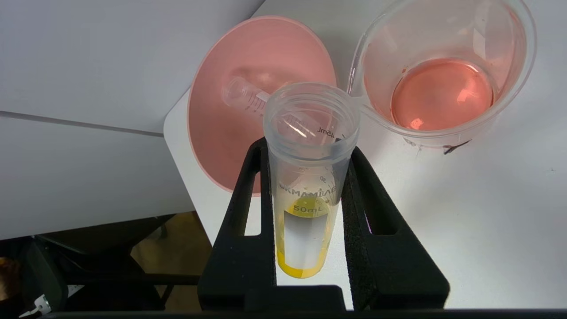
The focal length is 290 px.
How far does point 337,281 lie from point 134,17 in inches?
12.40

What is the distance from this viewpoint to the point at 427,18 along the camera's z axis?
167 mm

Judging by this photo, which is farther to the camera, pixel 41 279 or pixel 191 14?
pixel 41 279

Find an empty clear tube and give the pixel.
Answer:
(246,93)

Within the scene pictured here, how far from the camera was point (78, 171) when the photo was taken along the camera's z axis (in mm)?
423

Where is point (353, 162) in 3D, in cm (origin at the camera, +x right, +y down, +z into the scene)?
(2.8, 0.2, 11.2)

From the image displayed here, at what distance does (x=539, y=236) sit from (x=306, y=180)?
203 millimetres

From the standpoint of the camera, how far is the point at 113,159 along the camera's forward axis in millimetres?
437

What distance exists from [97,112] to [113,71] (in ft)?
0.21

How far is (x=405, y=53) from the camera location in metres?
0.20

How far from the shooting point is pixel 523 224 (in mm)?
204

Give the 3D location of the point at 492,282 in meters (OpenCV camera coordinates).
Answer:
(0.159, 0.094, 0.212)

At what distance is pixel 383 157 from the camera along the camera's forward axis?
25.8 cm

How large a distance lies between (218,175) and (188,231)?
130.2 cm

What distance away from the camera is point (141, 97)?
1.149 feet

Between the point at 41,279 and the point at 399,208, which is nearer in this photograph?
the point at 399,208

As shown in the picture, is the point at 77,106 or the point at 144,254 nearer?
the point at 77,106

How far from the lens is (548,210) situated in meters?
0.20
